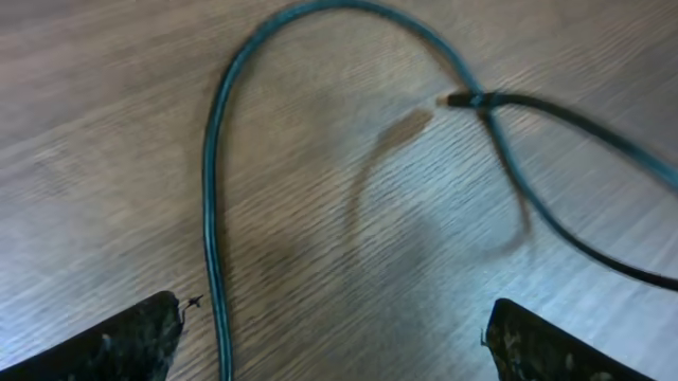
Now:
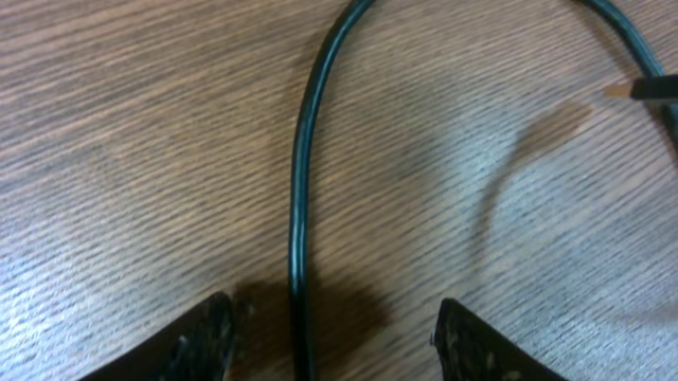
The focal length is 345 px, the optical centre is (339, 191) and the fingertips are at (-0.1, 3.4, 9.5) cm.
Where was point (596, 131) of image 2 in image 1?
[438, 130]
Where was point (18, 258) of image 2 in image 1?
out of view
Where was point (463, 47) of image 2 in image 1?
[334, 71]
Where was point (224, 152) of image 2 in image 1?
[147, 160]
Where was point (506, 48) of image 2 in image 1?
[368, 71]
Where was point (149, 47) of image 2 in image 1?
[80, 82]
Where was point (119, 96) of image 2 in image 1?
[56, 122]
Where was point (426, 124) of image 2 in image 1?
[308, 131]
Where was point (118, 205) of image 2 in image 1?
[61, 206]
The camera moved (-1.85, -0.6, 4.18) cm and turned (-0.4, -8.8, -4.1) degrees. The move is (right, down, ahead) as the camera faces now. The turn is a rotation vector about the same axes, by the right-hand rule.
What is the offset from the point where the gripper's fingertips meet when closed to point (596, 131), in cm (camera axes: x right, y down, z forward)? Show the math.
Same point in image 1: (438, 130)
Lens distortion: small
With the camera's turn undone = (438, 130) rotated by (0.4, 8.8, 4.1) degrees = (503, 133)
Disparity in x = 503 - 596 = -93 px
Pixels from centre = 503 - 339 = 164 px
Depth = (focal length · move right - pixels from centre · move ahead) / disparity = (345 · (-1.85) - 164 · 4.18) / (-93) = (-638.25 - 685.52) / (-93) = -1323.77 / (-93) = 14.2 cm
Right of the camera ≈ 10.8 cm
Down from the camera ≈ -2.5 cm
Offset = (right, down, depth) - fingertips = (10.8, -2.5, 14.2) - (-0.1, 3.4, 9.5) = (10.9, -5.9, 4.7) cm
Between the fingers? no
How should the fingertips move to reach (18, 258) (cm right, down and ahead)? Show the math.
Same point in image 1: out of view, so can't triangulate
Depth by eye ≈ 9.2 cm
Right of the camera ≈ -8.7 cm
Down from the camera ≈ 1.8 cm
Offset = (right, down, depth) - fingertips = (-8.7, 1.8, 9.2) - (-0.1, 3.4, 9.5) = (-8.6, -1.6, -0.3) cm
Between the fingers? no
